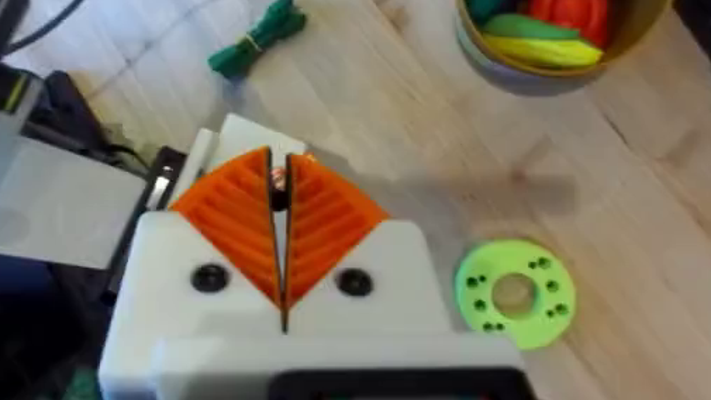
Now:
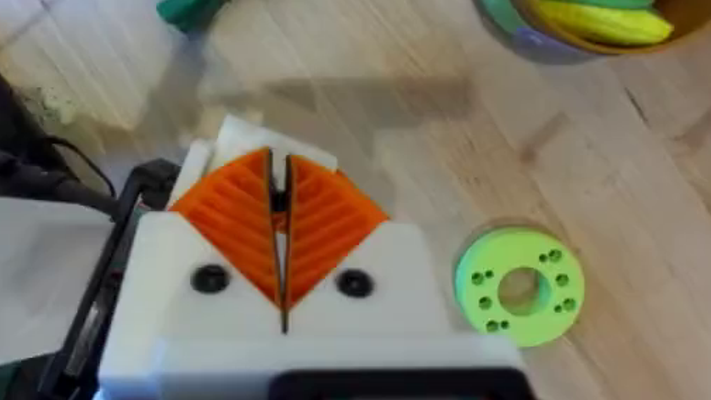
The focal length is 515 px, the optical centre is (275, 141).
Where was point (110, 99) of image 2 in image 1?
[172, 131]
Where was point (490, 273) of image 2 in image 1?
[483, 278]
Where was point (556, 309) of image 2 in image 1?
[549, 313]
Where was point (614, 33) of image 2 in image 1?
[553, 59]
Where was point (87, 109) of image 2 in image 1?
[154, 139]
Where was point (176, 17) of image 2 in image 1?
[220, 66]
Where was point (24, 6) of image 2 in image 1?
[114, 63]
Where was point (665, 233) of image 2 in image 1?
[656, 247]
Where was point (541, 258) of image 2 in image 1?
[530, 265]
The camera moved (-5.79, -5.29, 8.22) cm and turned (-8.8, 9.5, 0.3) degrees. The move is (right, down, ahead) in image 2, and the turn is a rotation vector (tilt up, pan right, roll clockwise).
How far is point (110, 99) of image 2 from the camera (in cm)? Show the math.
Same point in image 1: (172, 131)
Lens distortion: small
With the camera's turn undone = (172, 131) rotated by (8.8, -9.5, -0.3) degrees = (76, 49)
Disparity in y = 49 - 99 = -50 px
Pixels from centre = 49 - 141 = -92 px
Depth = (focal length * move down - pixels from centre * move ahead) / disparity = (515 * (-5.29) - (-92) * 8.22) / (-50) = (-2724.35 - (-756.24)) / (-50) = -1968.11 / (-50) = 39.4 cm
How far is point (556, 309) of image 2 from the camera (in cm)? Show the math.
Same point in image 1: (549, 313)
Lens distortion: small
With the camera's turn undone = (549, 313) rotated by (8.8, -9.5, -0.3) degrees = (440, 219)
Disparity in x = 440 - 556 = -116 px
Pixels from centre = 440 - 275 = 165 px
Depth = (focal length * move right - pixels from centre * move ahead) / disparity = (515 * (-5.79) - 165 * 8.22) / (-116) = (-2981.85 - 1356.3) / (-116) = -4338.15 / (-116) = 37.4 cm
